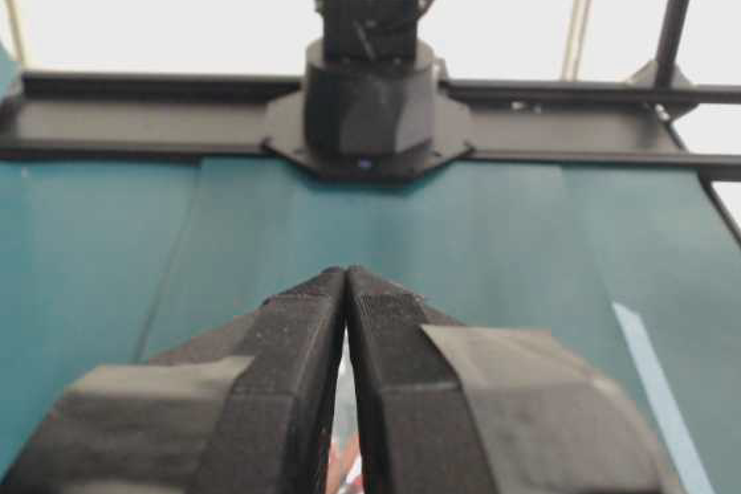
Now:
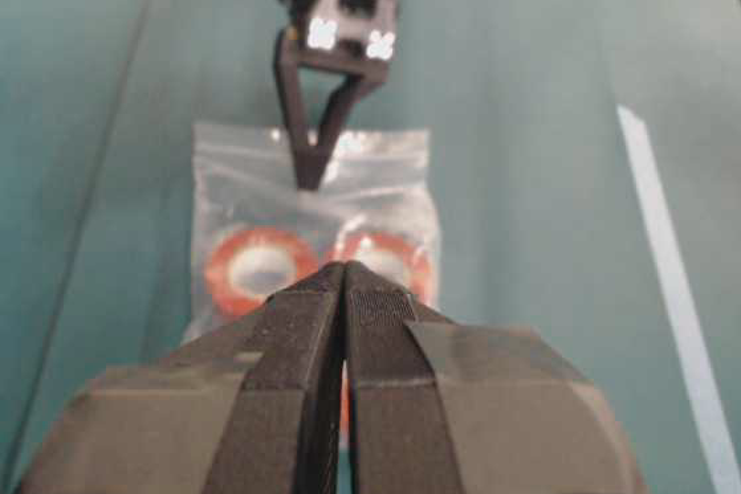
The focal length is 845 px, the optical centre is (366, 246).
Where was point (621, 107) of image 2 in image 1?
[616, 304]
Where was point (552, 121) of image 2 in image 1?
[552, 316]
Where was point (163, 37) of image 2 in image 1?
[191, 258]
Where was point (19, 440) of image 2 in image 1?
out of view
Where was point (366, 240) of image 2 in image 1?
hidden
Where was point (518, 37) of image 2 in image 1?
[515, 248]
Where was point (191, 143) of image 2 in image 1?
hidden
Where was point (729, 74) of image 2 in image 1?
[715, 272]
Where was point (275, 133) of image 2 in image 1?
hidden
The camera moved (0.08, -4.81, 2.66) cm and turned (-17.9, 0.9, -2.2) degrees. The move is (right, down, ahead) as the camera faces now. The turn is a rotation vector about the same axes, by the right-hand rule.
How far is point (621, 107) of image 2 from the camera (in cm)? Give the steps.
Match in image 1: (616, 304)
Lens distortion: small
With the camera's turn undone = (616, 304) rotated by (17.9, -0.9, 2.2) degrees = (611, 46)
Disparity in y = 46 − 107 = -61 px
Pixels from centre = 46 − 246 = -200 px
Depth = (focal length × move down − pixels from centre × move ahead) ÷ disparity = (845 × (-4.81) − (-200) × 2.66) ÷ (-61) = (-4064.45 − (-532)) ÷ (-61) = -3532.45 ÷ (-61) = 57.9 cm
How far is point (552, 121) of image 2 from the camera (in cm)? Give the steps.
Match in image 1: (552, 316)
Lens distortion: small
With the camera's turn undone = (552, 316) rotated by (17.9, -0.9, 2.2) degrees = (544, 56)
Disparity in y = 56 − 121 = -65 px
Pixels from centre = 56 − 246 = -190 px
Depth = (focal length × move down − pixels from centre × move ahead) ÷ disparity = (845 × (-4.81) − (-190) × 2.66) ÷ (-65) = (-4064.45 − (-505.4)) ÷ (-65) = -3559.05 ÷ (-65) = 54.8 cm
